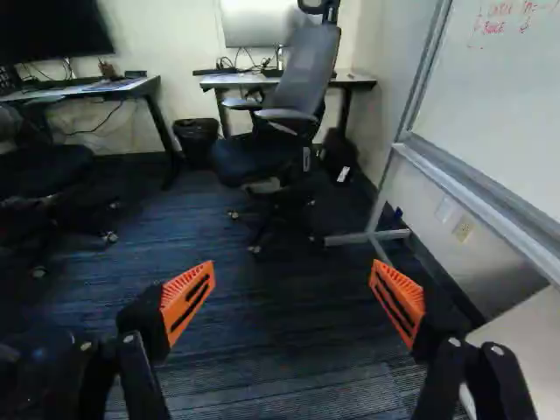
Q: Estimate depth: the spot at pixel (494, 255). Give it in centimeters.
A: 79.8 cm
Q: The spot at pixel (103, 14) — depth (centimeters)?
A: 138.7 cm
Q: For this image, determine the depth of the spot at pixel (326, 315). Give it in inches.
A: 38.8 in
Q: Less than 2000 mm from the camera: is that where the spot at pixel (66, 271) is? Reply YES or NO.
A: YES
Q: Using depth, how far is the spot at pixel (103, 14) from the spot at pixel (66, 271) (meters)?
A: 1.748 m
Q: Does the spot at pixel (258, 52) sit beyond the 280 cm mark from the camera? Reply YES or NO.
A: NO
